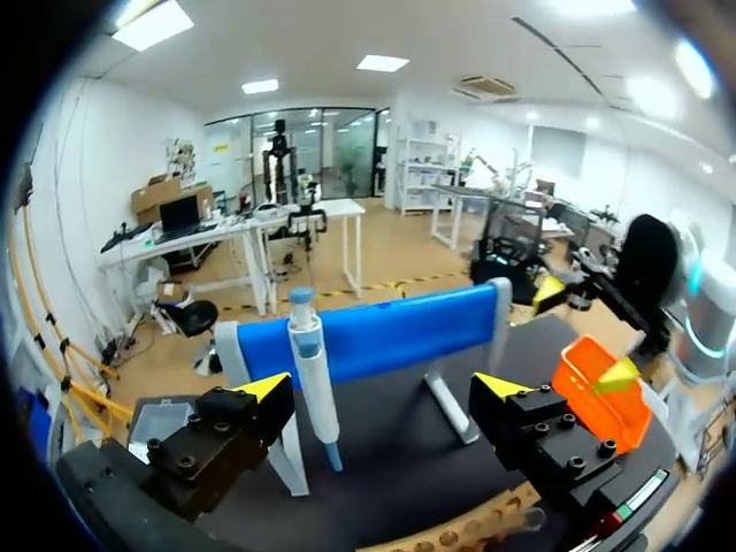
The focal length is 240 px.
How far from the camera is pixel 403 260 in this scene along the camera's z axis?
2703mm

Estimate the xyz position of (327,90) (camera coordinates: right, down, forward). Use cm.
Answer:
(-104.0, -396.2, 364.5)

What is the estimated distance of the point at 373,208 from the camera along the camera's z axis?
4.709 meters

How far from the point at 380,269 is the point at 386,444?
86.73 inches

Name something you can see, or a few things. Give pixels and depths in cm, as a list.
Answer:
- pipette [312, 380]: 16.8 cm
- blue-topped stand [380, 332]: 21.5 cm

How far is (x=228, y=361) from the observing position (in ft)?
0.553

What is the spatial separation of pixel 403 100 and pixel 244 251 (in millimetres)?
3788

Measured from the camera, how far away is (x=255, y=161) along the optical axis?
14.334 feet

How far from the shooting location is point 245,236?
1.425m

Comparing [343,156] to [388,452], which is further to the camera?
[343,156]

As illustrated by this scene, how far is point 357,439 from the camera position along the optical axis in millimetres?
345

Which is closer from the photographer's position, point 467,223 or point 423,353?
point 423,353

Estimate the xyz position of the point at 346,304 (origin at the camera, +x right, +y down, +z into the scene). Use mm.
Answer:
(-262, 141, 1984)

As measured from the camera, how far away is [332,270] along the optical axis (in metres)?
2.455

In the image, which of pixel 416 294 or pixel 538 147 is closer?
pixel 416 294

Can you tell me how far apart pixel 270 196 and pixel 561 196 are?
5.623 meters

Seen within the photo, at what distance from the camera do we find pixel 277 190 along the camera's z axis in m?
2.603

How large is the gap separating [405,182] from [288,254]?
2612mm
